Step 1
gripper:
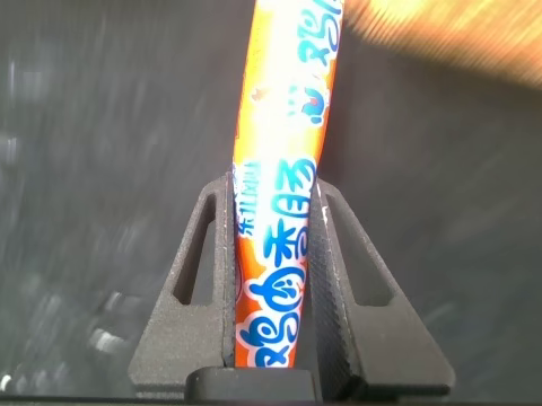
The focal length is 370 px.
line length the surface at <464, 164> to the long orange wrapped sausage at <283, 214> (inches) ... 5.3
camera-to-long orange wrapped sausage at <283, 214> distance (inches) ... 4.5
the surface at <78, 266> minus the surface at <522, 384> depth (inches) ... -1.2
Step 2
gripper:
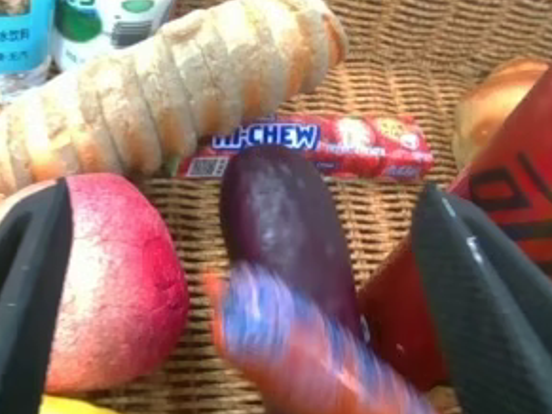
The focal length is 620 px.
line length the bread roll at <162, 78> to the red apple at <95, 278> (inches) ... 3.1
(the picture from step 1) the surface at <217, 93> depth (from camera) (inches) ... 7.3
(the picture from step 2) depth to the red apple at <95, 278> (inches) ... 6.6
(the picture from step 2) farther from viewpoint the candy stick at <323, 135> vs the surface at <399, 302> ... candy stick at <323, 135>
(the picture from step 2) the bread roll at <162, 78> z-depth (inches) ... 8.4
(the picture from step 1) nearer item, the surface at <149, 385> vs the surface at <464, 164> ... surface at <149, 385>
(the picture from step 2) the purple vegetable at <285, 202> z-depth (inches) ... 9.1
